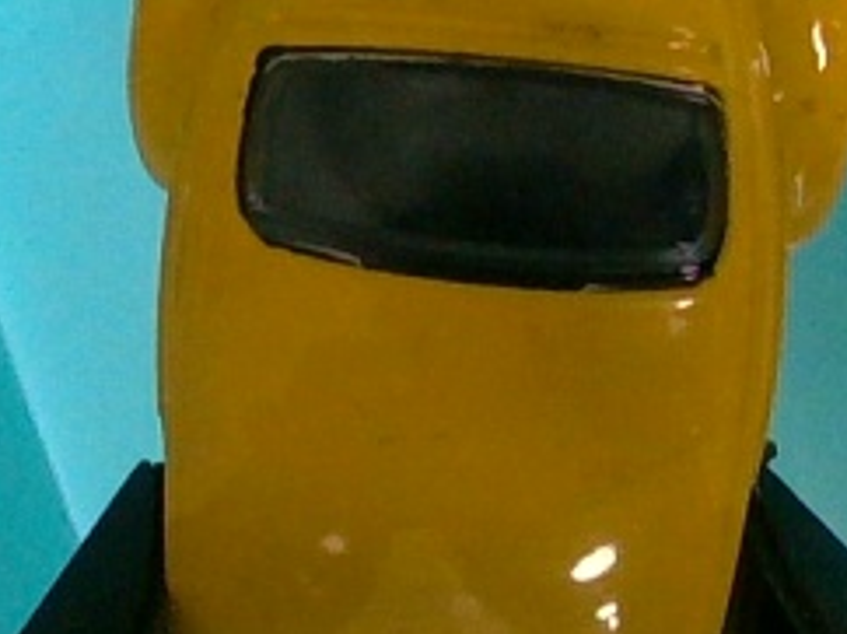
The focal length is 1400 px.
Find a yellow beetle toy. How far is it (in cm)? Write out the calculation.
Location: (491, 271)
Opposite edges: (166, 271), (785, 271)
Apparent span = 785 − 166 = 619 px
Actual span ≈ 3.4 cm
Distance = focal length × actual span ÷ apparent span = 1400 × 3.4 ÷ 619 = 7.7 cm
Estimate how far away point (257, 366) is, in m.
0.077
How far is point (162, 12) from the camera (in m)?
0.088
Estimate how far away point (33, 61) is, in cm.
30.9
